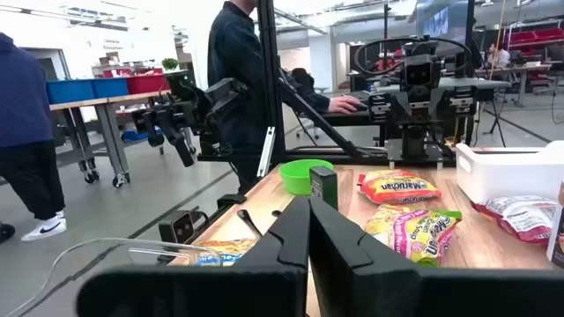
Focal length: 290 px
[request] Please say if the snack bag at (414, 232) is on the left or right of the tool.
[reply] Right
[request] In the wrist camera, up or down from the end effector centerline, how far is the snack bag at (414, 232)? (Unit: mm) No need to be exact.
[reply] 158 millimeters down
[request] How far to go forward till I'm level with the snack bag at (414, 232)? (Unit: mm) No need to be exact.
[reply] 214 millimeters
